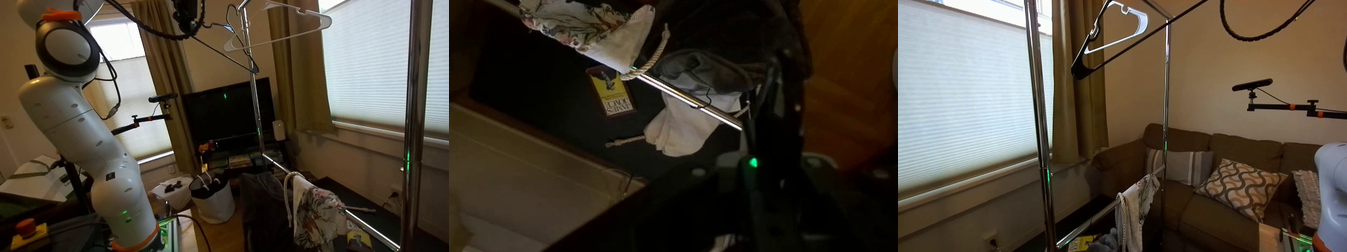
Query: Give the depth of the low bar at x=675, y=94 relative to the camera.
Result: The z-distance from the camera to the low bar at x=675, y=94 is 0.848 m.
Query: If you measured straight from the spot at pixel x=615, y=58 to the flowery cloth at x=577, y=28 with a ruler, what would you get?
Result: The spot at pixel x=615, y=58 and the flowery cloth at x=577, y=28 are 0.103 m apart.
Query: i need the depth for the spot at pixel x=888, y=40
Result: The distance from the camera to the spot at pixel x=888, y=40 is 1.627 m.
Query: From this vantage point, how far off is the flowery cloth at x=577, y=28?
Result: The camera depth at the flowery cloth at x=577, y=28 is 0.826 m.
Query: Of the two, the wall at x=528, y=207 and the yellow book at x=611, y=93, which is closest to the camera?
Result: The nearer to the camera, of the wall at x=528, y=207 and the yellow book at x=611, y=93, is the yellow book.
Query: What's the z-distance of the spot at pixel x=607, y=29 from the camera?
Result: The range from the camera to the spot at pixel x=607, y=29 is 0.906 m.
